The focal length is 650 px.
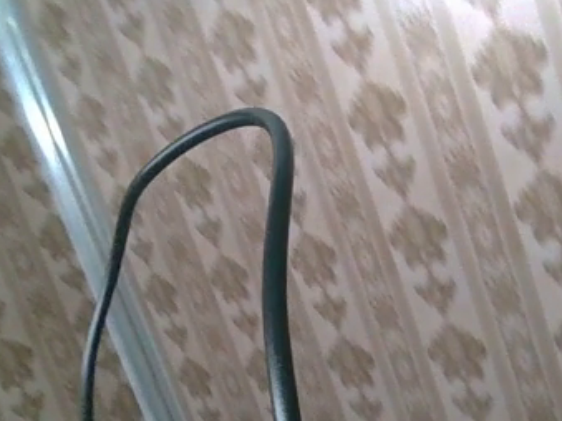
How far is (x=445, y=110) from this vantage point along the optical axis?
24.66 inches

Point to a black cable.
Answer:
(279,315)

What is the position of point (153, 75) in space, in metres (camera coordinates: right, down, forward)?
(-0.161, -0.170, 0.831)

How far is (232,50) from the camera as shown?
2.462ft

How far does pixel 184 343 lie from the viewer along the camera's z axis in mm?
947

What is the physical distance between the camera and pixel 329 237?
0.746 metres

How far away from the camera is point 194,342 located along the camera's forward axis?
3.064 feet

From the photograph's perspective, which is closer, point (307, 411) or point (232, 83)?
point (232, 83)

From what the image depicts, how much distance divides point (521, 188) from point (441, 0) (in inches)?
7.39

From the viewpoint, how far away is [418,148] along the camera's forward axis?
65.3 centimetres

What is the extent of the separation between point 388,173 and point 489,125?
0.118 meters

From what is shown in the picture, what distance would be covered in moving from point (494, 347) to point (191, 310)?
43.3 centimetres

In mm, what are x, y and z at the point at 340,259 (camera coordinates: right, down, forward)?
(69, 57, 745)

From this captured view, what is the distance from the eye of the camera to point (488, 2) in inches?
22.73

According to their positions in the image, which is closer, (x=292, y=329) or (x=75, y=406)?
(x=292, y=329)

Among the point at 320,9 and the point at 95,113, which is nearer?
the point at 320,9

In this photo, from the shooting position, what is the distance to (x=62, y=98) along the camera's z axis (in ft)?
3.093

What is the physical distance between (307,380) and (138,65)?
459 millimetres
